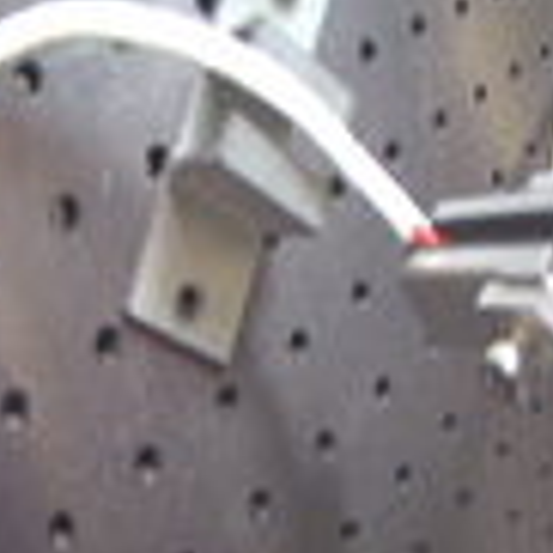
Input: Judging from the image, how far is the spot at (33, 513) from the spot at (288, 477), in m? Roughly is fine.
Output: Estimated: 0.07 m.
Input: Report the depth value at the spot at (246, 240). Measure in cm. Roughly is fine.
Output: That's 16 cm.
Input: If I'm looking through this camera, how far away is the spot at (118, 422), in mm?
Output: That's 150 mm.
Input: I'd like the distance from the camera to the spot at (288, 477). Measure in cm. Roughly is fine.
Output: 18 cm.
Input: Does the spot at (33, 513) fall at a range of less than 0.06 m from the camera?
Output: No
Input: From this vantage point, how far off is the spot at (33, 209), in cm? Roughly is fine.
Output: Somewhere near 14 cm.
